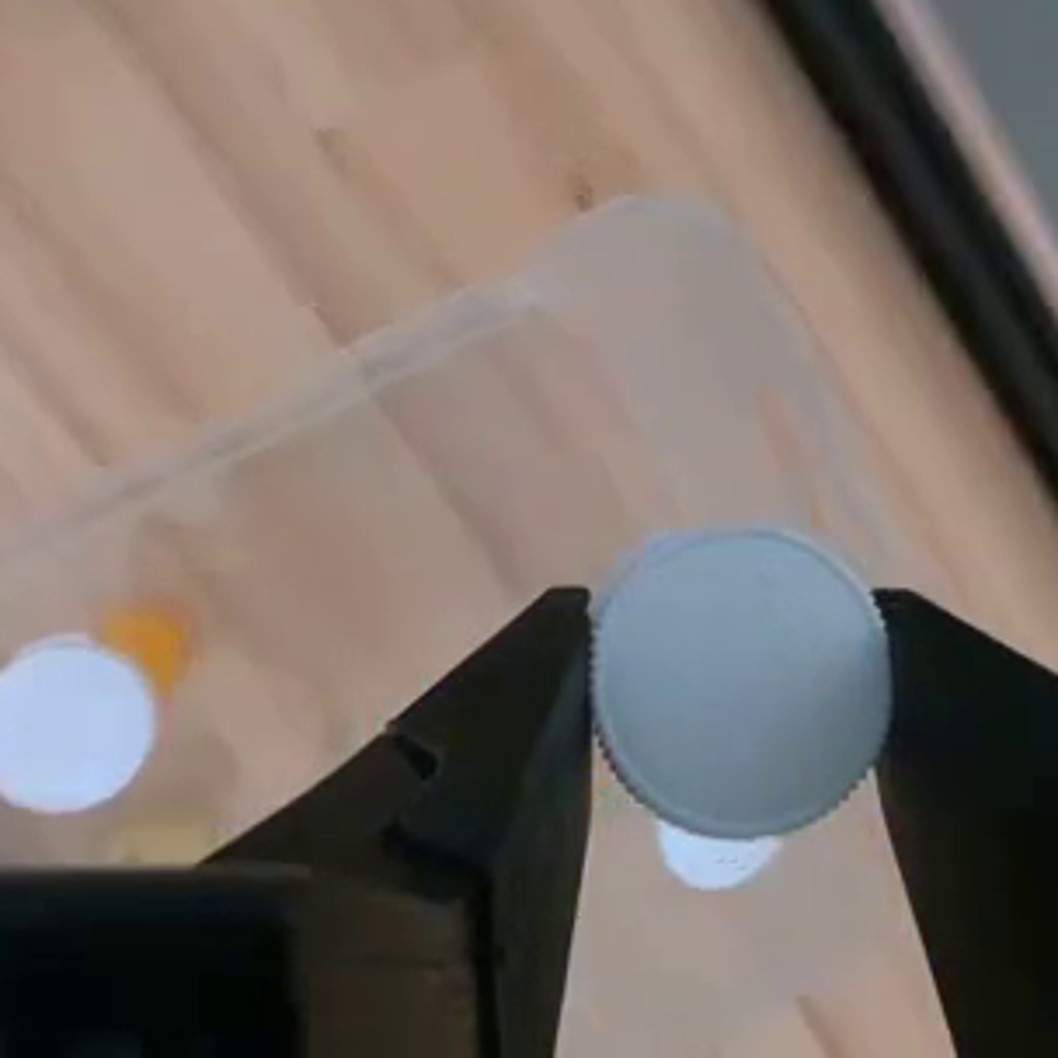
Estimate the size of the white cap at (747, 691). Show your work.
True size ≈ 2.7 cm
Edges: (658, 541), (823, 819)
Apparent size = √((823 − 658)² + (819 − 541)²) = 323 px
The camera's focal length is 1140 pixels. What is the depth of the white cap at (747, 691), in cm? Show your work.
Depth = focal length × true size / apparent size = 1140 × 2.7 / 323 = 9.5 cm
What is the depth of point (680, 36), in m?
0.27
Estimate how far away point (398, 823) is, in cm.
6.3
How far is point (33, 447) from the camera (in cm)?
23.5
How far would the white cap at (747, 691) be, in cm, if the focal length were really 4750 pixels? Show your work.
Depth = focal length × true size / apparent size = 4750 × 2.7 / 323 = 39.7 cm
